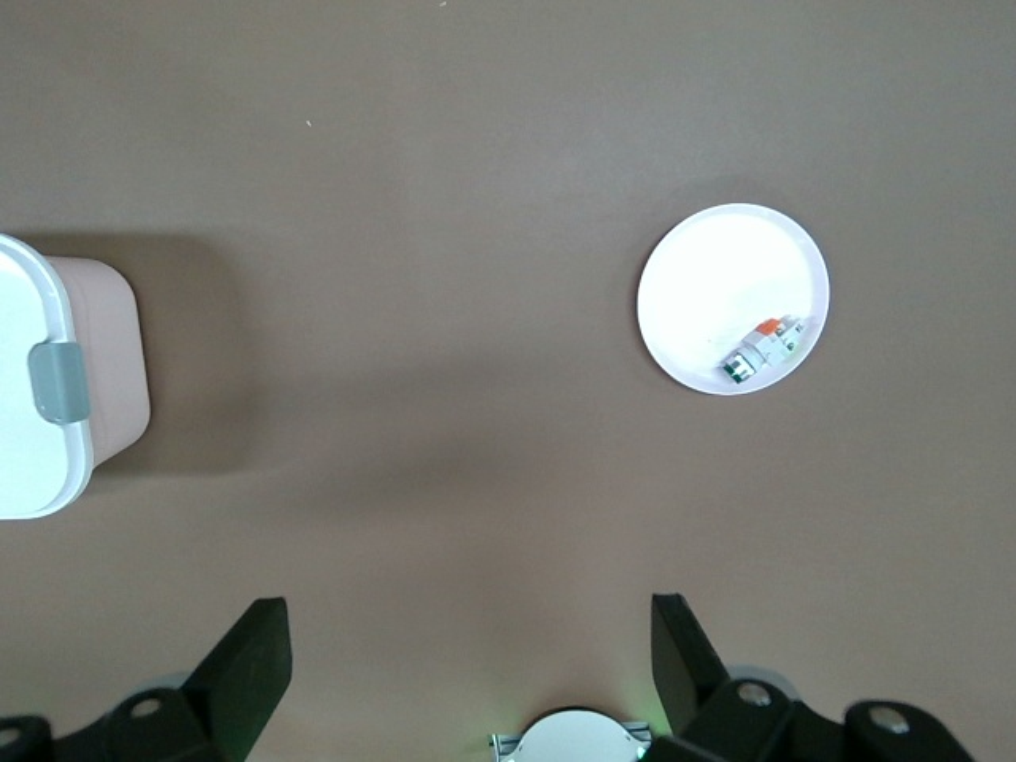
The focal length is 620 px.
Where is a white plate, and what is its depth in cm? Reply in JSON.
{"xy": [738, 265], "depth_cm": 60.0}
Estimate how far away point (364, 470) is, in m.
0.658
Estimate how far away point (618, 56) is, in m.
0.567
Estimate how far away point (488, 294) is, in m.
0.616
